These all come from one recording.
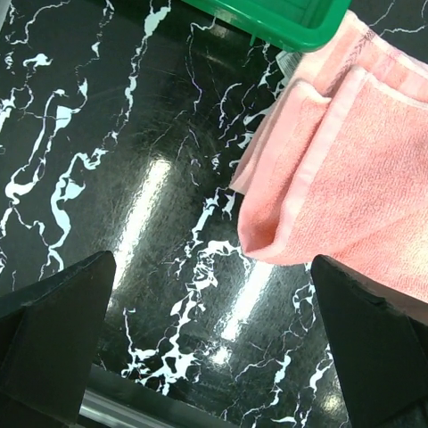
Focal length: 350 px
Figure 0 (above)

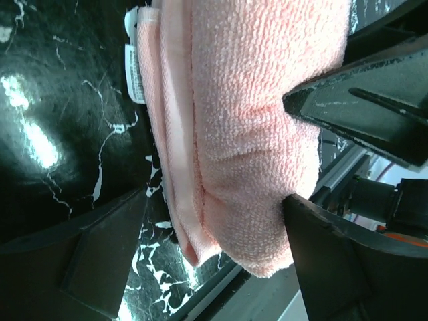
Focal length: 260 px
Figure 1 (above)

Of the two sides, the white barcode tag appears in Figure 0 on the right.
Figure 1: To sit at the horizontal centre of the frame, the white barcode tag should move right.
